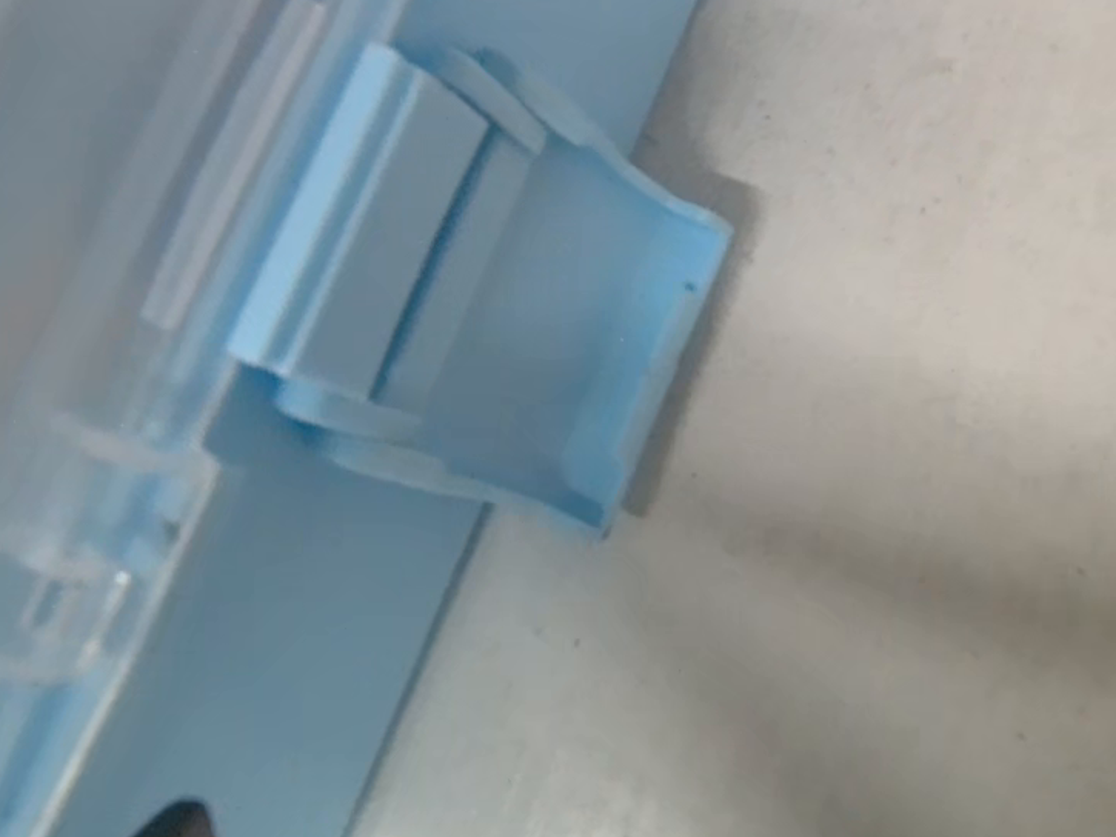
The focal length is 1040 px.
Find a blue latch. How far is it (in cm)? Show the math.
Pixel: (479, 297)
Opposite edges: (397, 481), (566, 103)
Apparent span = sqrt((566 - 397)**2 + (481 - 103)**2) = 414 px
Physical span ~ 4.9 cm
Depth = focal length * physical span / apparent span = 1040 * 4.9 / 414 = 12.3 cm
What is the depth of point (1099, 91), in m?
0.153
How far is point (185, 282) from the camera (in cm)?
10.5
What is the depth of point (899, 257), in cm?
15.6
